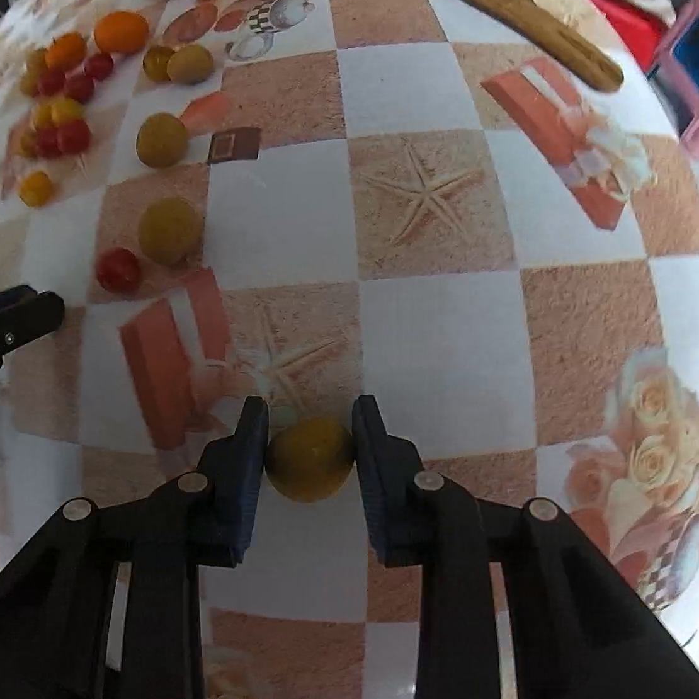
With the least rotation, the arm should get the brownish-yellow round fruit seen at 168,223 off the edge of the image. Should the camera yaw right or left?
right
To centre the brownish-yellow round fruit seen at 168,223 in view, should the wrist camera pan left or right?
left
